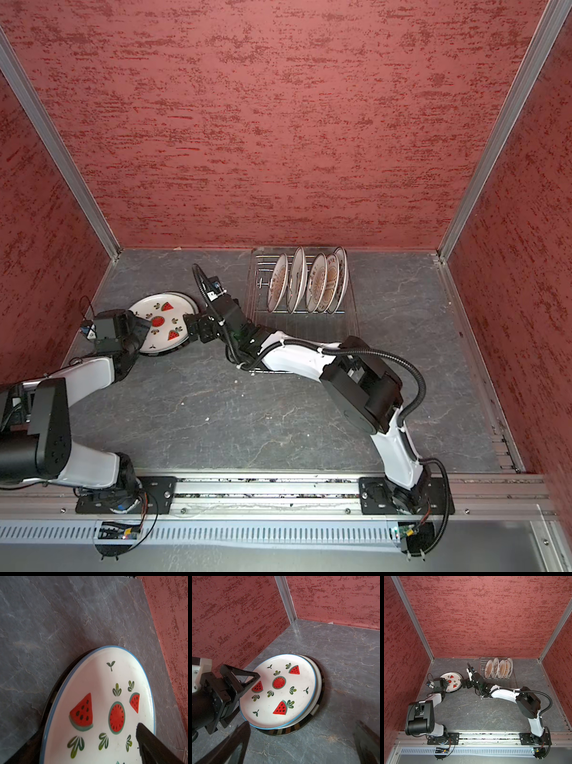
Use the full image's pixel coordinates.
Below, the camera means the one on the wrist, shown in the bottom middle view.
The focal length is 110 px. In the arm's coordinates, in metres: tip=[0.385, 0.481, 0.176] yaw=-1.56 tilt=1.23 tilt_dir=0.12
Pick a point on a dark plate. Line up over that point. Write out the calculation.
Dark plate: at (291, 729)
Going straight down, the gripper lands at: (323, 751)
Error right in the picture ≈ -0.056 m
Error up in the picture ≈ 0.034 m
Picture right, in the arm's axes = (cos(yaw), sin(yaw)) = (cos(-1.56), sin(-1.56)) = (0.011, -1.000)
Picture up, in the arm's axes = (-sin(yaw), cos(yaw)) = (1.000, 0.011)
Move = error right × picture right + error up × picture up = -0.056 × (0.011, -1.000) + 0.034 × (1.000, 0.011) = (0.033, 0.056) m
Goal = tip + move = (0.385, 0.481) + (0.033, 0.056) = (0.418, 0.537) m
Distance to move = √(0.033² + 0.056²) = 0.065 m
Lined up before moving (within 0.02 m)? 0.065 ≥ 0.02, so no
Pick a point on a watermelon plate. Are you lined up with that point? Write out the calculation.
Watermelon plate: at (285, 694)
Going straight down, the gripper lands at: (323, 751)
Error right in the picture ≈ -0.077 m
Error up in the picture ≈ 0.111 m
Picture right, in the arm's axes = (cos(yaw), sin(yaw)) = (cos(-1.56), sin(-1.56)) = (0.011, -1.000)
Picture up, in the arm's axes = (-sin(yaw), cos(yaw)) = (1.000, 0.011)
Move = error right × picture right + error up × picture up = -0.077 × (0.011, -1.000) + 0.111 × (1.000, 0.011) = (0.110, 0.078) m
Goal = tip + move = (0.385, 0.481) + (0.110, 0.078) = (0.495, 0.559) m
Distance to move = √(0.110² + 0.078²) = 0.135 m
Lined up (within 0.02 m)? 0.135 ≥ 0.02, so no
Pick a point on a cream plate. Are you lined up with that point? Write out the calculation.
Cream plate: at (319, 688)
Going straight down, the gripper lands at: (323, 751)
Error right in the picture ≈ 0.012 m, ignoring height (the point only appears left of the landing spot because of the viewpoint)
Error up in the picture ≈ 0.109 m
Picture right, in the arm's axes = (cos(yaw), sin(yaw)) = (cos(-1.56), sin(-1.56)) = (0.011, -1.000)
Picture up, in the arm's axes = (-sin(yaw), cos(yaw)) = (1.000, 0.011)
Move = error right × picture right + error up × picture up = 0.012 × (0.011, -1.000) + 0.109 × (1.000, 0.011) = (0.109, -0.011) m
Goal = tip + move = (0.385, 0.481) + (0.109, -0.011) = (0.494, 0.470) m
Distance to move = √(0.109² + (-0.011)²) = 0.110 m
Lined up (within 0.02 m)? 0.110 ≥ 0.02, so no
